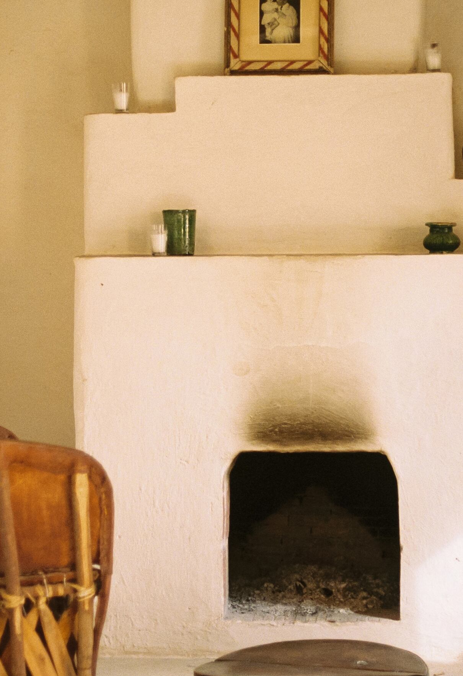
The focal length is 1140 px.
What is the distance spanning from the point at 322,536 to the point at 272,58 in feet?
6.02

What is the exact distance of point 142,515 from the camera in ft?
13.2

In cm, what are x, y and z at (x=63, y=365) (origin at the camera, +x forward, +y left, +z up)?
(470, 68, -11)

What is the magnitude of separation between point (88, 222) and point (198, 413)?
2.68 feet

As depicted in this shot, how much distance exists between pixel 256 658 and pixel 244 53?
220 centimetres

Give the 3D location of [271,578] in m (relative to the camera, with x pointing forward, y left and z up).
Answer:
(4.41, -0.15, -0.91)

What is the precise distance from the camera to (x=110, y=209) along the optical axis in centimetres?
417

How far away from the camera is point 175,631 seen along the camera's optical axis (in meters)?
4.03

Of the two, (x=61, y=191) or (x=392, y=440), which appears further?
(x=61, y=191)

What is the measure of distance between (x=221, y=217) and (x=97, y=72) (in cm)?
99

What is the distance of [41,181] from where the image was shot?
15.4 ft

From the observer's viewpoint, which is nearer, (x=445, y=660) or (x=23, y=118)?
(x=445, y=660)

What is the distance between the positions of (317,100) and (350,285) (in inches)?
27.3

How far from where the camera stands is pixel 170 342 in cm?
402

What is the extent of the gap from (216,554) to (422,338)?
40.6 inches

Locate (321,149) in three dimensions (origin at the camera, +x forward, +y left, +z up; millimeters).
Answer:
(4077, -324, 679)

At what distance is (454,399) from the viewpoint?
394 cm

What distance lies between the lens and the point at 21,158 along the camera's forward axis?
4697 millimetres

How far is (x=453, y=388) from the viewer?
3.94 metres

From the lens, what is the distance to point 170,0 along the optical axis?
4193 millimetres
